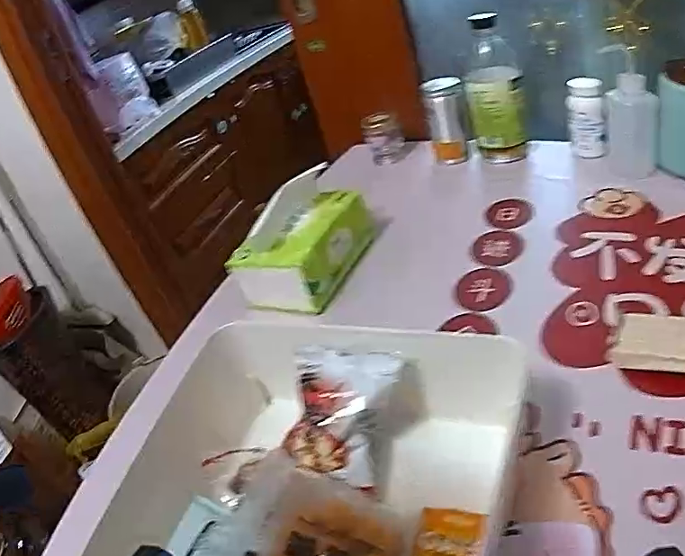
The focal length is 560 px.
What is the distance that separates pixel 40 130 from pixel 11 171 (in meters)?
0.250

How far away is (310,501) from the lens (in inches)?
11.86

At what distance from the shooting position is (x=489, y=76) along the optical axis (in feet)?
2.095

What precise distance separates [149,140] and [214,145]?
26.8 centimetres

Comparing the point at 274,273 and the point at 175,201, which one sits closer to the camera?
the point at 274,273

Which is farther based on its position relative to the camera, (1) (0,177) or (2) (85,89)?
(1) (0,177)

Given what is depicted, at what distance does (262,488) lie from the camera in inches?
12.11

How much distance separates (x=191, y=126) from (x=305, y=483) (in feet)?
4.641

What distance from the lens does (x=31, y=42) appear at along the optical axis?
97.5 cm

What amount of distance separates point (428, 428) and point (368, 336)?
0.283 feet

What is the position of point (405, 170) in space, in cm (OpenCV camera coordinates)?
(8.3, -14.9, 74.5)

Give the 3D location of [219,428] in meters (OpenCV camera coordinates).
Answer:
(-0.099, 0.115, 0.416)

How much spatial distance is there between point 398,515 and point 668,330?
0.256 meters

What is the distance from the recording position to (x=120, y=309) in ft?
4.823

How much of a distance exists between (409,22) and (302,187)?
33.8 centimetres

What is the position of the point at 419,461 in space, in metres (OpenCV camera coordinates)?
(0.053, 0.129, 0.371)

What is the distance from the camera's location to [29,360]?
1219mm

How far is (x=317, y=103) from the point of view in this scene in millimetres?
889

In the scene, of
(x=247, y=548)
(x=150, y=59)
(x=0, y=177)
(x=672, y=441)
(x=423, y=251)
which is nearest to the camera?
(x=247, y=548)

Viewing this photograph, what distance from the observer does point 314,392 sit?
0.366 m

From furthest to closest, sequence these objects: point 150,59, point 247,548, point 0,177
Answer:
point 150,59
point 0,177
point 247,548

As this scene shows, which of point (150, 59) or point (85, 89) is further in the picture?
point (150, 59)

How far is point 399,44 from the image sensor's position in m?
0.734
